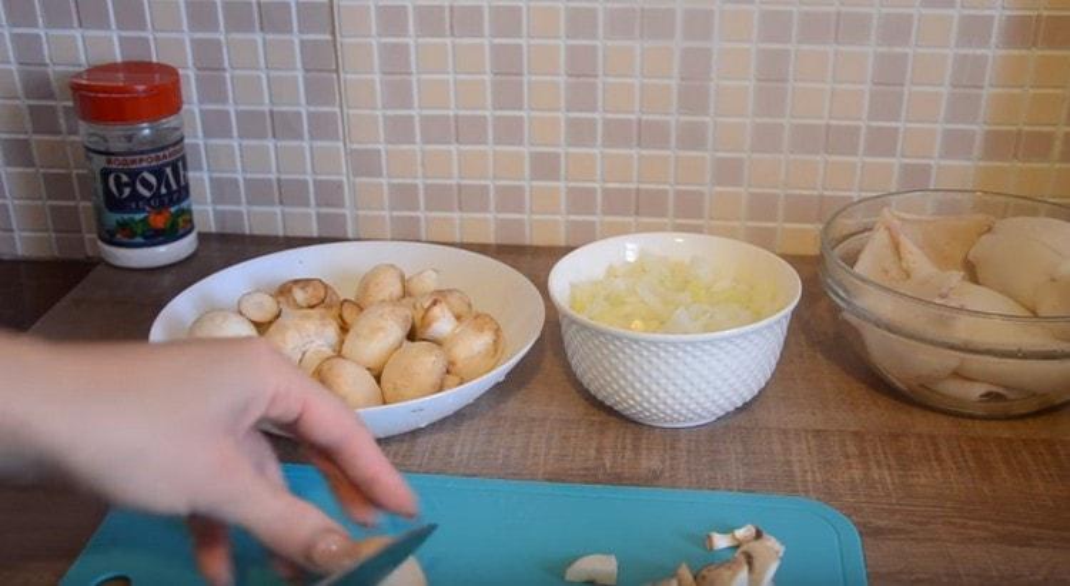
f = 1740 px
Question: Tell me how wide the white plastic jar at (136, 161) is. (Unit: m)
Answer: 0.060m

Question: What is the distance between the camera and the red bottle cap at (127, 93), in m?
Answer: 1.065m

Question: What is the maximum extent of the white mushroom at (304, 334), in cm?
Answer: 4.4cm

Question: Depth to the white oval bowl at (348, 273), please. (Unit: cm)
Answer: 110.4cm

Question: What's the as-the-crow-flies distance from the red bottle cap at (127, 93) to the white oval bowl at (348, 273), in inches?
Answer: 6.9in

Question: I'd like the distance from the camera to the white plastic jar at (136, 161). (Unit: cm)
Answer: 109.7cm

